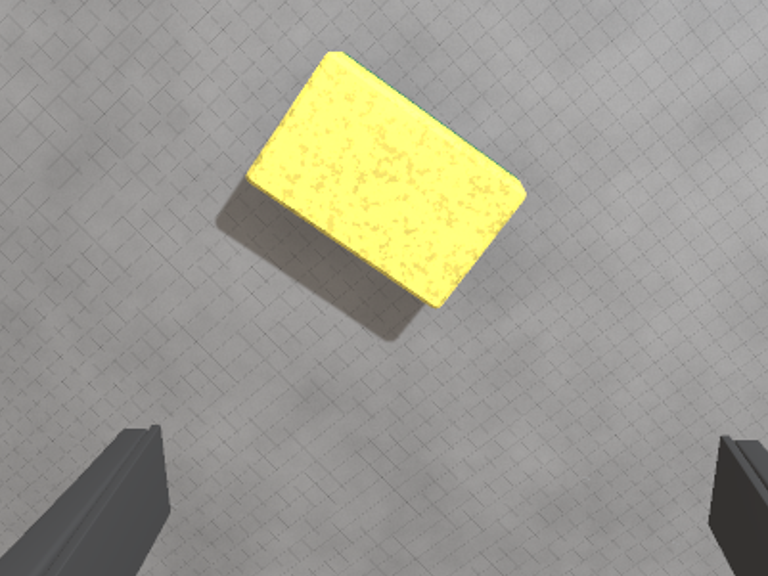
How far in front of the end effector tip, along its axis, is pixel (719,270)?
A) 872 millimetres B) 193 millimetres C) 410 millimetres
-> B) 193 millimetres
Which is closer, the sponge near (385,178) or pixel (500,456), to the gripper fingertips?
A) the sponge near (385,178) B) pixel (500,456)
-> A) the sponge near (385,178)
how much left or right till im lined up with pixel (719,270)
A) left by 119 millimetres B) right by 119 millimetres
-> B) right by 119 millimetres
